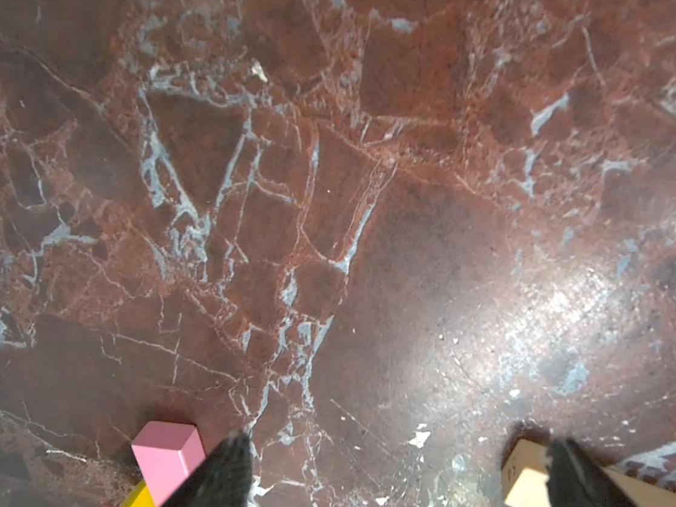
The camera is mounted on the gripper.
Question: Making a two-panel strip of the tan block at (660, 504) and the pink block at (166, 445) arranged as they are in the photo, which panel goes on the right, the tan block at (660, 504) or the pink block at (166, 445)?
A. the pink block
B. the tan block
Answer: B. the tan block

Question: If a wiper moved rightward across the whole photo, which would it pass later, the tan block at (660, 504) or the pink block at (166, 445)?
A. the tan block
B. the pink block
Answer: A. the tan block

